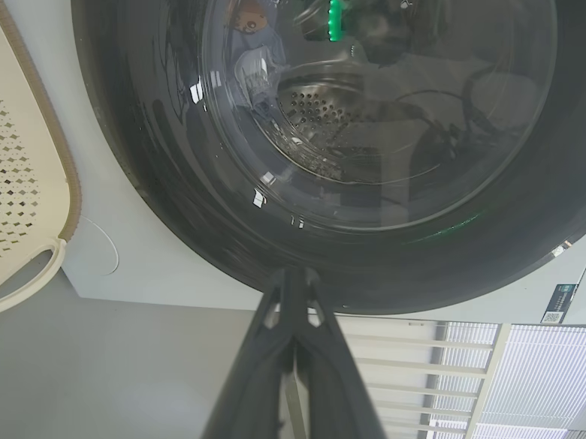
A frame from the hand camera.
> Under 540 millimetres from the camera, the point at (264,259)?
Yes
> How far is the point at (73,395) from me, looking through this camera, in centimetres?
Approximately 53.6 centimetres
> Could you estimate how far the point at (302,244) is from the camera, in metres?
Approximately 0.378 metres
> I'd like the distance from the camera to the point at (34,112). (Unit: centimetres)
Approximately 35.5 centimetres
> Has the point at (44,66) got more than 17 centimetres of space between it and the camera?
Yes
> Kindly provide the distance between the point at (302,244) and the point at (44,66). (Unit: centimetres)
Approximately 29.7 centimetres
